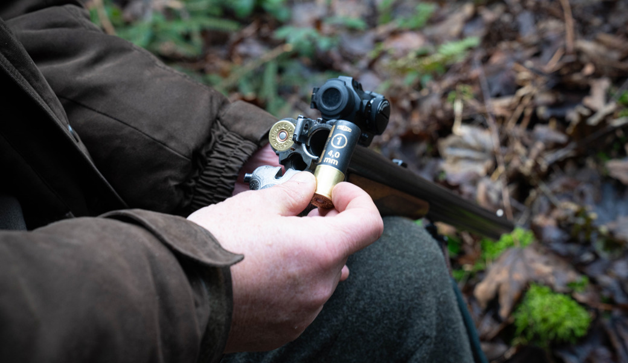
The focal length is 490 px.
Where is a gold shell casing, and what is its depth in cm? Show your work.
Pixel: (326, 185)
Edges: (320, 206), (330, 166)
Size in the image = sqrt((330 - 320)^2 + (206 - 166)^2) = 41 px
Physical size: about 2.6 cm
Distance = focal length * physical size / size in the image = 490 * 2.6 / 41 = 31.1 cm
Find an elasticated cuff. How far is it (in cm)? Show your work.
Pixel: (221, 170)
Edges: (191, 211), (241, 138)
Size in the image = sqrt((241 - 191)^2 + (211 - 138)^2) = 88 px
Physical size: about 7.8 cm
Distance = focal length * physical size / size in the image = 490 * 7.8 / 88 = 43.4 cm
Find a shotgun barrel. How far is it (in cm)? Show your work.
Pixel: (419, 196)
Edges: (349, 166), (509, 232)
Size in the image = sqrt((509 - 349)^2 + (232 - 166)^2) = 173 px
Physical size: about 16.3 cm
Distance = focal length * physical size / size in the image = 490 * 16.3 / 173 = 46.2 cm
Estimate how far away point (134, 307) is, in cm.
21.8
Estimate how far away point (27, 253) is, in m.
0.20
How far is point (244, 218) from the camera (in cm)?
27.2
